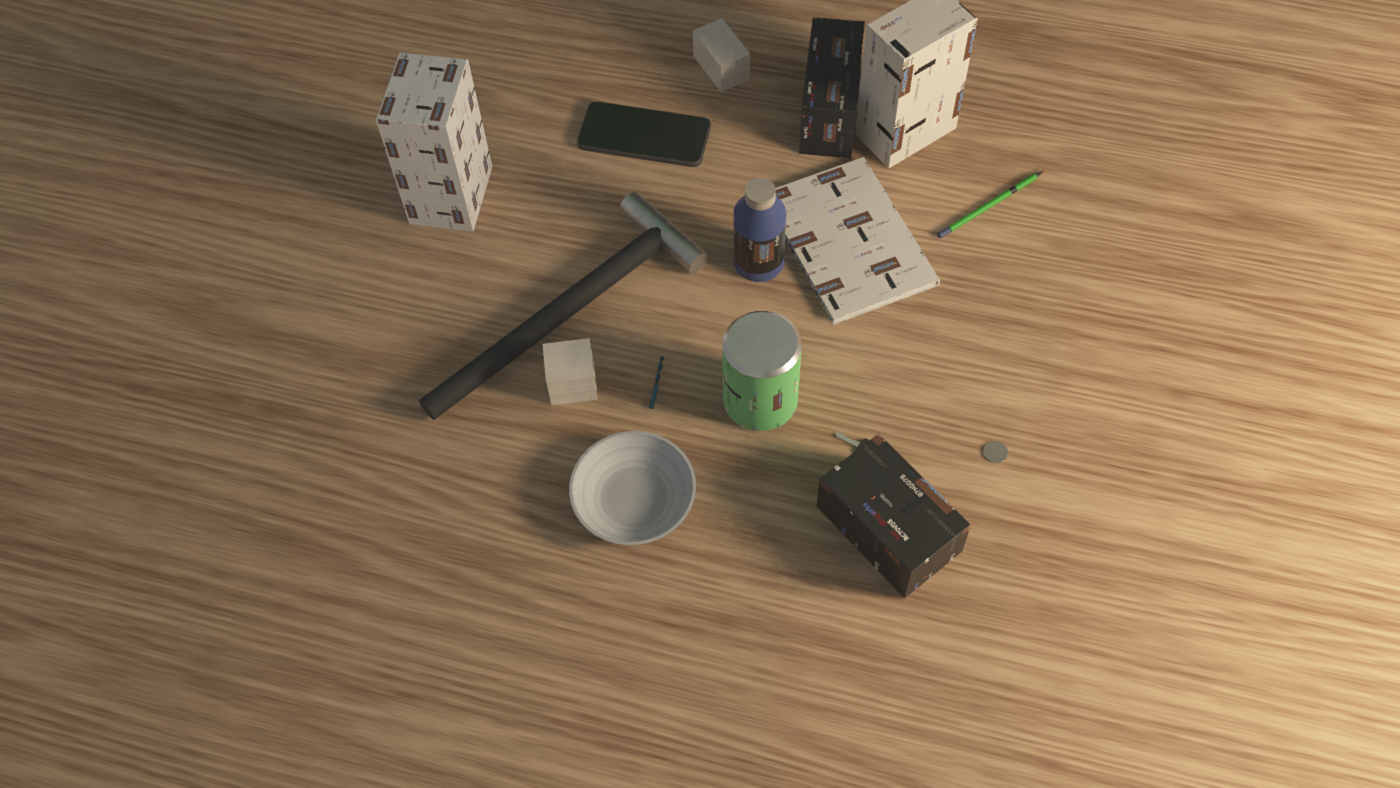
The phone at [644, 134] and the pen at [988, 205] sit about 0.4 m from each other.
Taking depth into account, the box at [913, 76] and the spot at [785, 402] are 0.4 m apart.
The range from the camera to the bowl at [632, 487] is 1.4 m.
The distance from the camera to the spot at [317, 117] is 1.6 m.
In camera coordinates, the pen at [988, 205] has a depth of 1.6 m.
